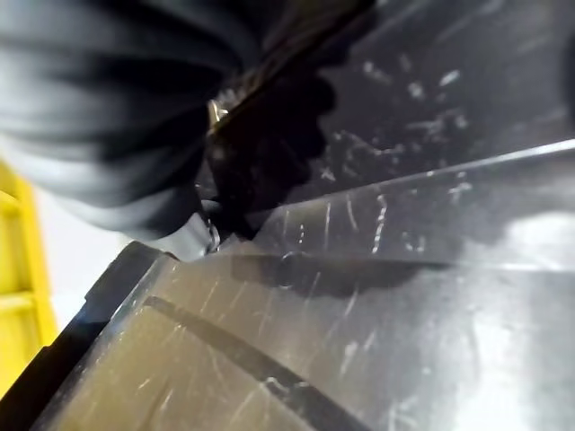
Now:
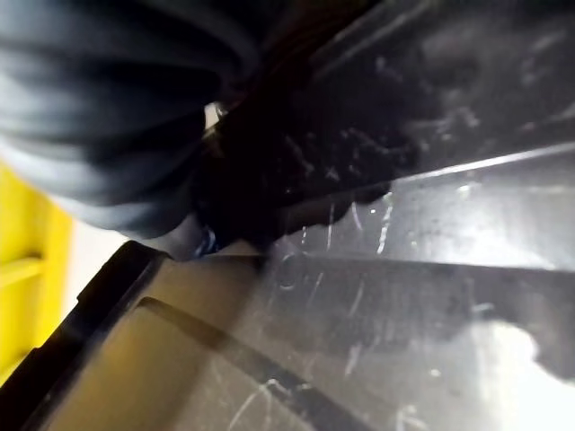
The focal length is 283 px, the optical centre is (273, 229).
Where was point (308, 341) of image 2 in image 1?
moved
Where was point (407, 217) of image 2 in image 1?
moved
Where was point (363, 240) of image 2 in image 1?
moved
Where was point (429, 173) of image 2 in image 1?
moved
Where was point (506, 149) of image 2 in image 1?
moved
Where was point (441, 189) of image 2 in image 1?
moved
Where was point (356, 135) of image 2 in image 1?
on the gripper
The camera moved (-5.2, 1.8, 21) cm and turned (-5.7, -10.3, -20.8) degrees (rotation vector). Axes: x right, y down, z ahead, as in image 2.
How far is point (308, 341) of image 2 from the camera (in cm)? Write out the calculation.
Match in image 1: it moved, so can't triangulate
Depth ~ 6.7 cm
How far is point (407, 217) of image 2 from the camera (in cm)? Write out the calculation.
Match in image 1: it moved, so can't triangulate
Depth ~ 6.9 cm
